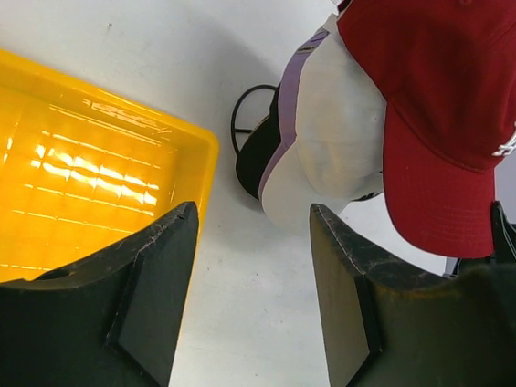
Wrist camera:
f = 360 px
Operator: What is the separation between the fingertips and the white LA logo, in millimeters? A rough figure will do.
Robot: About 241 millimeters.
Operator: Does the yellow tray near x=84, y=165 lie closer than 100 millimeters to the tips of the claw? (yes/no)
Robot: No.
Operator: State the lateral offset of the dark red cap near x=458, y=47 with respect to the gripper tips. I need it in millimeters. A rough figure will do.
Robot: Right by 143 millimeters.
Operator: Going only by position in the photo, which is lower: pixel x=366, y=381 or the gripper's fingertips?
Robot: Pixel x=366, y=381.
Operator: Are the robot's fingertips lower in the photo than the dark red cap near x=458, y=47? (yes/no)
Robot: Yes.
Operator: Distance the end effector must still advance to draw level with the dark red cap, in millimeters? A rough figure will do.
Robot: About 151 millimeters.
